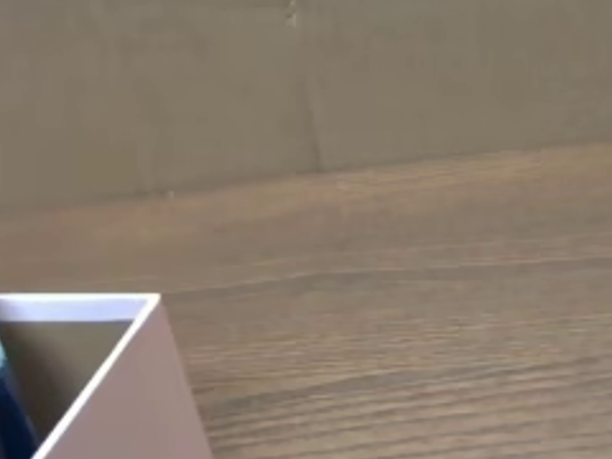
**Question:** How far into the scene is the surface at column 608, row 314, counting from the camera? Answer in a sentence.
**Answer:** The camera's distance to the surface at column 608, row 314 comes out to 417 millimetres.

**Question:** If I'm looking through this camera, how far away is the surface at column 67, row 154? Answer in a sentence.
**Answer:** The photo places the surface at column 67, row 154 at a depth of 669 millimetres.

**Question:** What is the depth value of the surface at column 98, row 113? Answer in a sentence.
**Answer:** The distance between the lens and the surface at column 98, row 113 is 648 millimetres.

